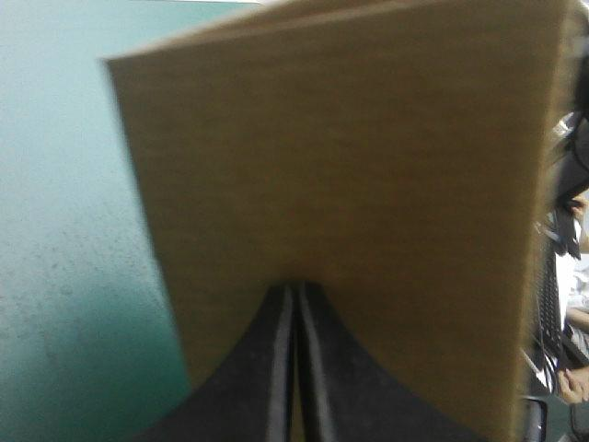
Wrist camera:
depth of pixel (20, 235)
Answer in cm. 39.7
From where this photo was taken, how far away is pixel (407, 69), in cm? 9.7
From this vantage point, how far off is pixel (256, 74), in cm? 10.8
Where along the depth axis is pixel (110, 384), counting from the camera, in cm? 37.9
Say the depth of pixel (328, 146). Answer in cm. 10.8
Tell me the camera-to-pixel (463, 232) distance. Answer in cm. 10.5
